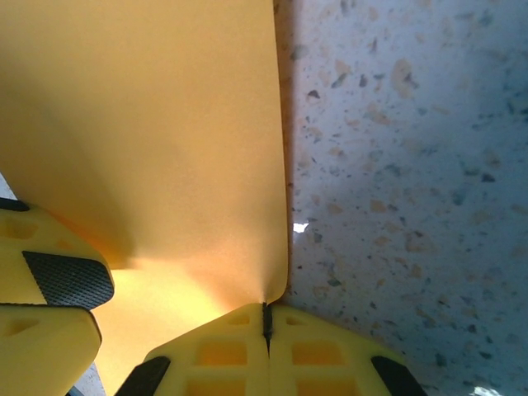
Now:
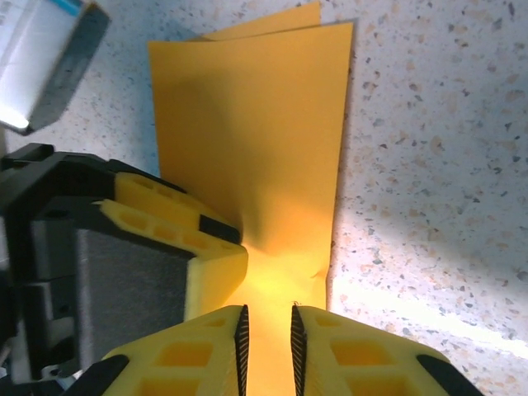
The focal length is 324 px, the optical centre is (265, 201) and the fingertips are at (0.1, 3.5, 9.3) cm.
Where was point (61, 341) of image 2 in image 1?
out of view
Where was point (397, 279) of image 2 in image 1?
[366, 308]
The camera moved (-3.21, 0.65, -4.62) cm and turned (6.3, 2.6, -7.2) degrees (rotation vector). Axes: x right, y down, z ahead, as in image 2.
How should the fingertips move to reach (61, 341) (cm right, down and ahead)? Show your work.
In image 1: out of view, so can't triangulate
Depth by eye: about 11.2 cm
Right of the camera = (x - centre x) * depth / focal length = (61 - 265) * 11.2 / 324 = -7.1 cm
Down from the camera = (y - centre y) * depth / focal length = (341 - 201) * 11.2 / 324 = 4.8 cm
Offset = (right, down, depth) - fingertips = (-7.1, 4.8, 11.2) - (0.1, 3.5, 9.3) = (-7.2, 1.3, 1.9) cm
Would the fingertips close on that exact spot? no
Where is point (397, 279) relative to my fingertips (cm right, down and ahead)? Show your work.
In image 1: (366, 308)
Lens distortion: small
With the camera's turn undone = (366, 308) rotated by (-6.3, -2.6, 7.2) degrees = (337, 359)
Disparity in y = 359 - 279 = 80 px
Pixels from centre = 359 - 201 = 158 px
Depth = (focal length * move down - pixels from centre * move ahead) / disparity = (324 * 0.65 - 158 * (-4.62)) / 80 = (210.6 - (-729.96)) / 80 = 940.56 / 80 = 11.8 cm
Right of the camera = (x - centre x) * depth / focal length = (397 - 265) * 11.8 / 324 = 4.8 cm
Down from the camera = (y - centre y) * depth / focal length = (279 - 201) * 11.8 / 324 = 2.8 cm
Offset = (right, down, depth) - fingertips = (4.8, 2.8, 11.8) - (0.1, 3.5, 9.3) = (4.7, -0.7, 2.5) cm
Would the fingertips close on that exact spot? no
